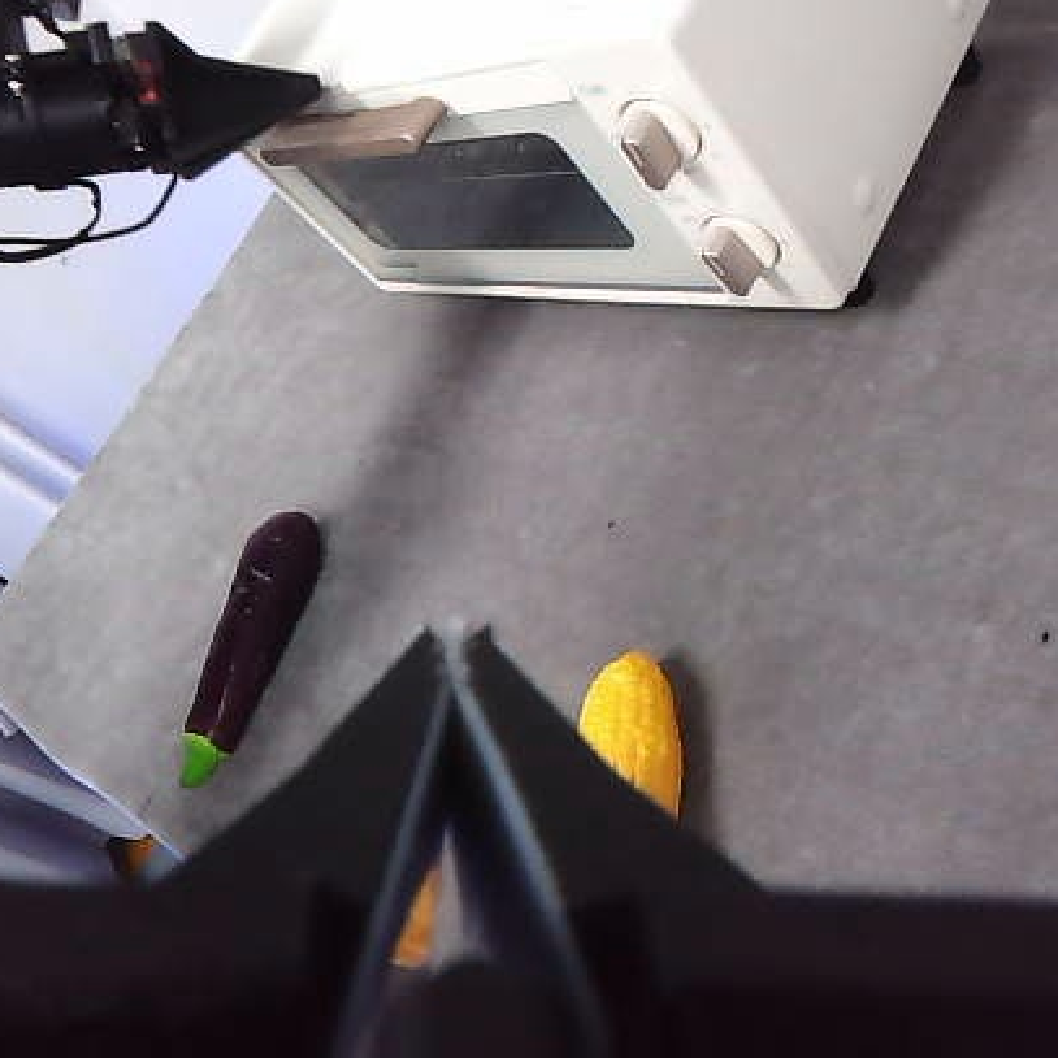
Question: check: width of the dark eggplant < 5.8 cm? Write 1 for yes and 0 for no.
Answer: 1

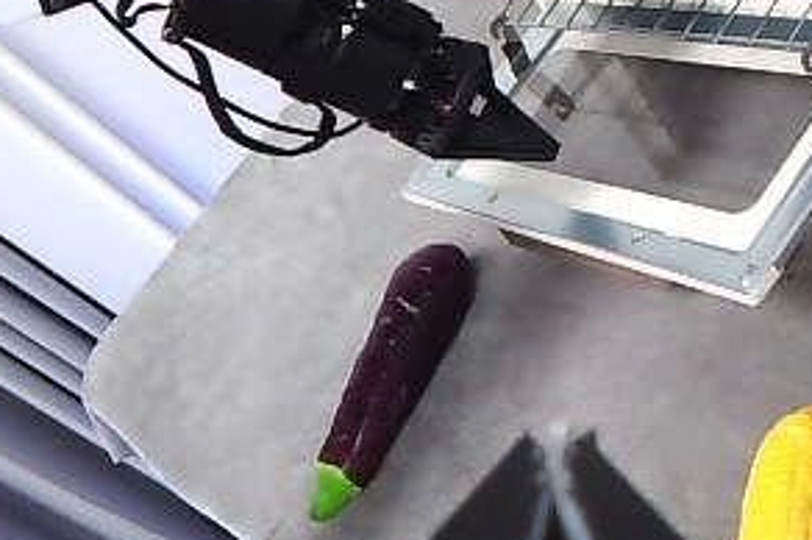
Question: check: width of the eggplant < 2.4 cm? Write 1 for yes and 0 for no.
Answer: 0

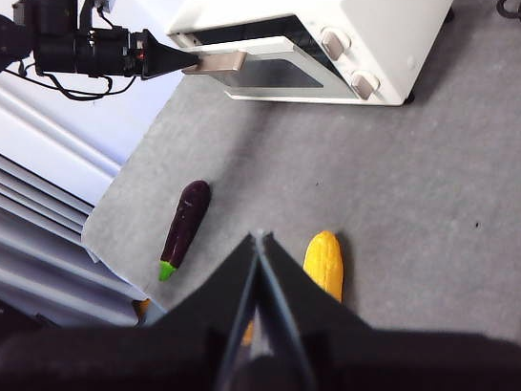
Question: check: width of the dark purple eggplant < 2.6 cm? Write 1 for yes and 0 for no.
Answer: 0

